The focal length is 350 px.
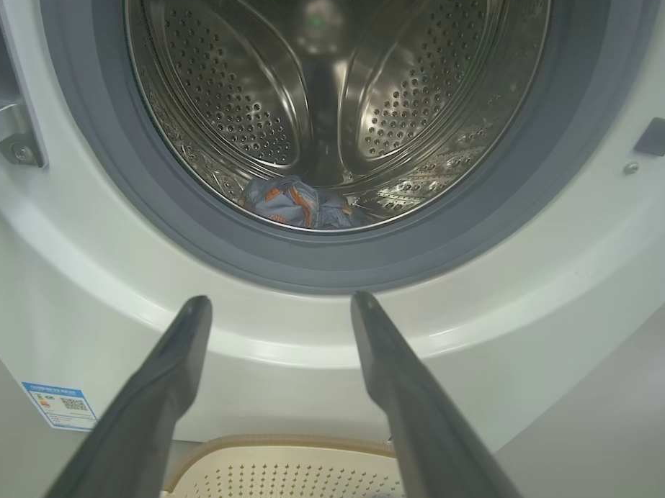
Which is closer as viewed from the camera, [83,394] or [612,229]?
[612,229]

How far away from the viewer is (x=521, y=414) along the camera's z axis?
1.362 feet

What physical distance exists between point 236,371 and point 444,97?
47.0 centimetres

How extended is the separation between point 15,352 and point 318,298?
11.75 inches

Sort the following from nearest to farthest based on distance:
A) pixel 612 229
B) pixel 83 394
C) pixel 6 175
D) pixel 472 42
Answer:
pixel 6 175, pixel 612 229, pixel 83 394, pixel 472 42

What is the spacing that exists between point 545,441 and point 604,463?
90mm

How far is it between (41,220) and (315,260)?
21.0 centimetres

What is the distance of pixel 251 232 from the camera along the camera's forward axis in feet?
1.005

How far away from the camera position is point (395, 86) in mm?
517

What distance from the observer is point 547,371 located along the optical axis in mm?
362

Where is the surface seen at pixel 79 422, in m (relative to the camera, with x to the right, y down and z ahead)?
(-0.303, 0.210, 0.391)

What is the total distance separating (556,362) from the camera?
353mm

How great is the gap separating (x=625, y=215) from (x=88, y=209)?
37.9cm

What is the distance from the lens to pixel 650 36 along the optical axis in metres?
0.195

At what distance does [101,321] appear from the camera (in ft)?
0.902

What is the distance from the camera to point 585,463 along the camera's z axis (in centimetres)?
56.1

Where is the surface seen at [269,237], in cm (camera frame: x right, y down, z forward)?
(-5.8, -1.1, 32.1)

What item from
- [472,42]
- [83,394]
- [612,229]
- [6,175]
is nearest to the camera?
[6,175]

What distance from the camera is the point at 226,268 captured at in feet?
0.889

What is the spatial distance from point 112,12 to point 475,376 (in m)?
0.407

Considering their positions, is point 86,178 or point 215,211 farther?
point 215,211

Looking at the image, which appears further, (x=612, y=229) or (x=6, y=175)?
(x=612, y=229)

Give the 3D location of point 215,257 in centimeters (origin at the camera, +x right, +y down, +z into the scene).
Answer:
(-9.0, 0.7, 26.5)
